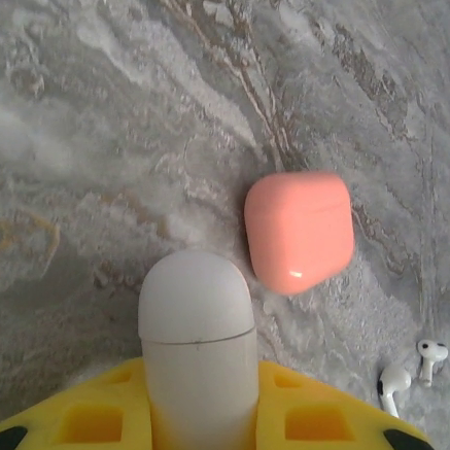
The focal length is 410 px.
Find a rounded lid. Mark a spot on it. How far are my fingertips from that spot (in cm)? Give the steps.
Where the fingertips would meet: pixel (198, 384), depth ~ 9.3 cm
Rounded lid: pixel (196, 301), depth ~ 7.3 cm
Ahead = object depth - fingertip depth = 7.3 - 9.3 = -2.0 cm
Right of the fingertips ~ -0.1 cm
Down from the fingertips ~ -2.3 cm
Total distance = sqrt(ahead**2 + right**2 + down**2) = sqrt((-2.0)**2 + (-0.1)**2 + (-2.3)**2) = 3.0 cm
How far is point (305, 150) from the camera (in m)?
0.188
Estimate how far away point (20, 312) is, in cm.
9.1
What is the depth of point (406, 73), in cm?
31.0
